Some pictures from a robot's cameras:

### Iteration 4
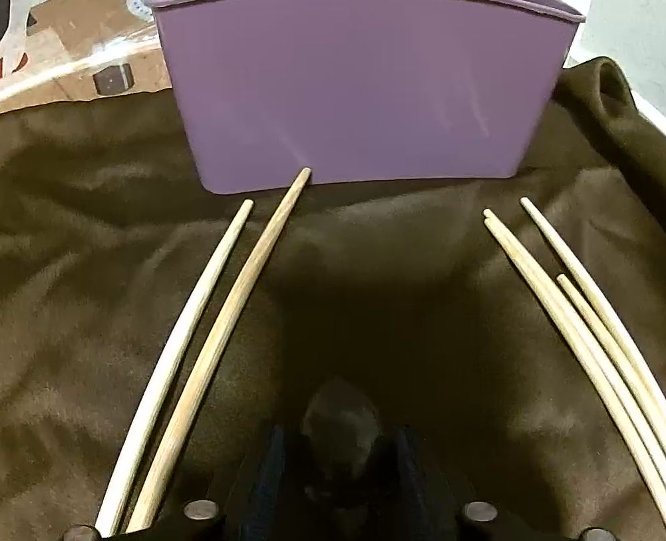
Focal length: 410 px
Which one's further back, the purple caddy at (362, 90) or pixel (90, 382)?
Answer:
purple caddy at (362, 90)

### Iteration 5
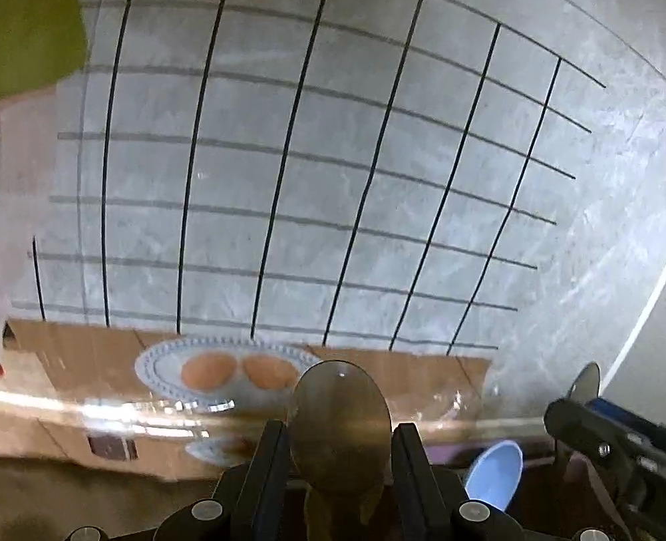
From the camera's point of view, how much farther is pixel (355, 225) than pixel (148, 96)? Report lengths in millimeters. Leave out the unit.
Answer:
46
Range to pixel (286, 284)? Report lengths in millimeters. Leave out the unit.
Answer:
207
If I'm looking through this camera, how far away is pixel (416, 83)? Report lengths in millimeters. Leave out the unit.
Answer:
171
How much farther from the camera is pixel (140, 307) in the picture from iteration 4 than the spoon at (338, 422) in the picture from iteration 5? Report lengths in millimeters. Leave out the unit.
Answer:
34
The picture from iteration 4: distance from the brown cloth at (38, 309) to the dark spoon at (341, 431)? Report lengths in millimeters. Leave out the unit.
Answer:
138
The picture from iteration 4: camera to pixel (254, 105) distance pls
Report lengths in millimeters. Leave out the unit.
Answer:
163
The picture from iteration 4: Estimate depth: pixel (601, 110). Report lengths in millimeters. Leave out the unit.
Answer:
215
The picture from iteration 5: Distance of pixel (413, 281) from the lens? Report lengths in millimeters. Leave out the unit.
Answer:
220
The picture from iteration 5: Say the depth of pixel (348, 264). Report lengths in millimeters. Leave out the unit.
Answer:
208
